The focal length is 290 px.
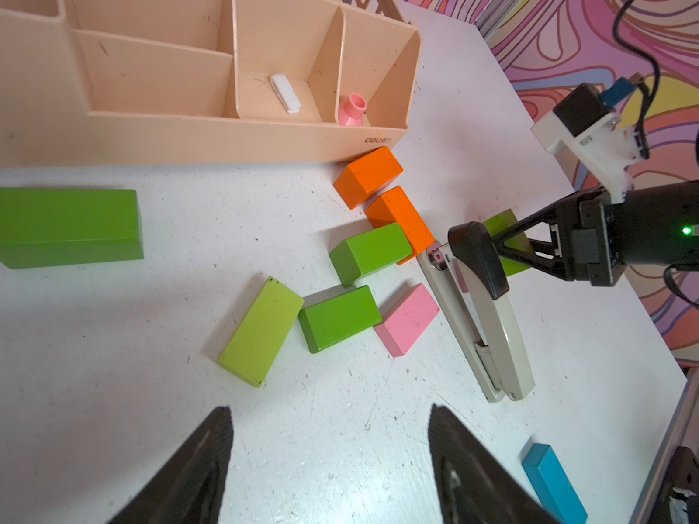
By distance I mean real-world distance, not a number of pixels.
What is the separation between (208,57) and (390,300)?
0.689ft

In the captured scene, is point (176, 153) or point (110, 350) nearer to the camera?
point (110, 350)

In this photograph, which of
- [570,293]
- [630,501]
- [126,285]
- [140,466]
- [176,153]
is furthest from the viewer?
[570,293]

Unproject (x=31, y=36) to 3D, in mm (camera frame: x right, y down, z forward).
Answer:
(-125, -83, 105)

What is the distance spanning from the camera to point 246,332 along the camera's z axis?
0.578ft

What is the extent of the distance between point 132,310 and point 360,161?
0.20m

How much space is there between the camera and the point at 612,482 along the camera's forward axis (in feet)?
1.06

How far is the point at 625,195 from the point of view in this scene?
0.814ft

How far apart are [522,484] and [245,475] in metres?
0.23

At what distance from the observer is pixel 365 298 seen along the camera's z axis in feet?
0.75

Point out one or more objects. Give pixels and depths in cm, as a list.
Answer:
- green block (337, 317): 21.1 cm
- flat lime block (260, 330): 18.0 cm
- pink block (407, 319): 24.2 cm

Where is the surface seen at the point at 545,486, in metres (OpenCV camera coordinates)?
(0.161, 0.174, 0.258)

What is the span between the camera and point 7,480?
0.12m

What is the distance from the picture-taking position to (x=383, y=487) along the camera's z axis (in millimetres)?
201

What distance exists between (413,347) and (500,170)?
0.32 meters

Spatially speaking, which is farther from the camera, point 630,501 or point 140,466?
point 630,501

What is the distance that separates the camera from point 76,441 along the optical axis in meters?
0.13

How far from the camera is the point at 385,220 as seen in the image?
0.27 meters
